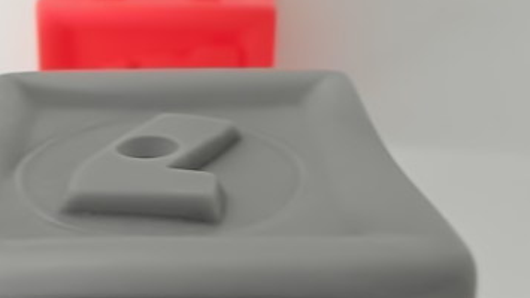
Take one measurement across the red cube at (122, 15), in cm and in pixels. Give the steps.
Physical size ≈ 5.4 cm
Edges: (38, 15), (275, 15)
Size in the image = 275 - 38 = 237 px
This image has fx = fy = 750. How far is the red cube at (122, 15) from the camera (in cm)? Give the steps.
Distance = focal length × physical size / size in the image = 750 × 5.4 / 237 = 17.1 cm
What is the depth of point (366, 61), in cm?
22.8
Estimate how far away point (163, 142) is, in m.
0.093
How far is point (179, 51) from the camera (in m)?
0.172
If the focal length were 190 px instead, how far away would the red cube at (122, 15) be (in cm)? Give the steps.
Distance = focal length × physical size / size in the image = 190 × 5.4 / 237 = 4.3 cm
